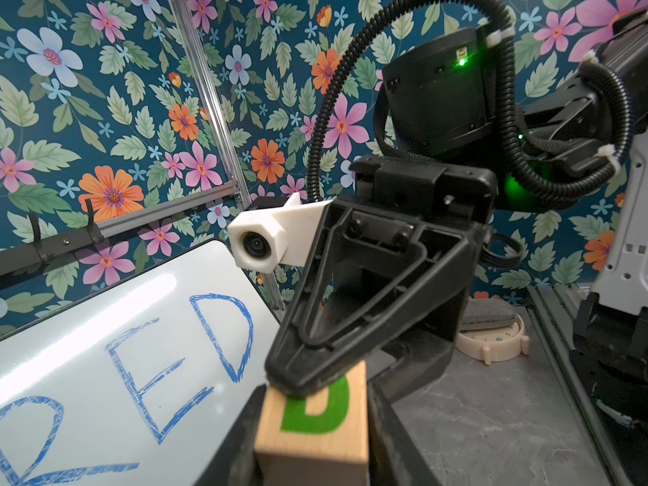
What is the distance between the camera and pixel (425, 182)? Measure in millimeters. ~116 mm.
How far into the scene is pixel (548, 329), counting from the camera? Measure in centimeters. ~53.4 cm.
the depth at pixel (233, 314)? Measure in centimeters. ~48.9 cm.
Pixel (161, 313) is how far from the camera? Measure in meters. ~0.411 m.
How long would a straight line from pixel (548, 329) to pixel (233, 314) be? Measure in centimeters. ~60.8 cm.
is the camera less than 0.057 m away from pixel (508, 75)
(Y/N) N.
